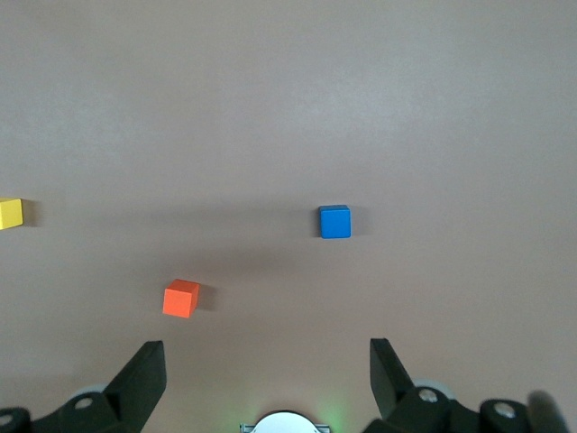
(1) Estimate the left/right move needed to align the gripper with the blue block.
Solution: 9.1 cm right.
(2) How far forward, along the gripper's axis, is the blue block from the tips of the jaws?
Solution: Approx. 42.6 cm.
